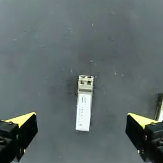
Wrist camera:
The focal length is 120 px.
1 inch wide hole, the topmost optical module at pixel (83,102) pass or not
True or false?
True.

